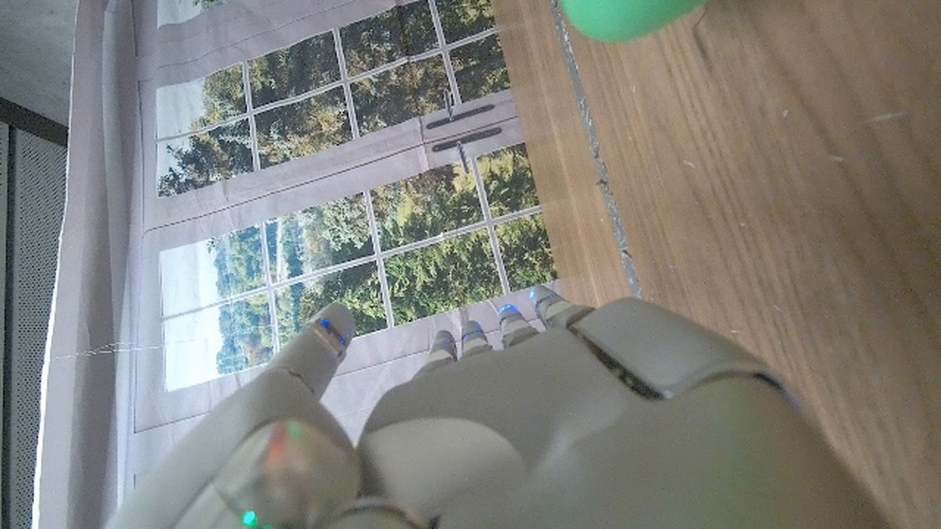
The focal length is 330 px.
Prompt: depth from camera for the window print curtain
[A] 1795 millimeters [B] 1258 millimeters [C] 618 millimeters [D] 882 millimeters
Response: C

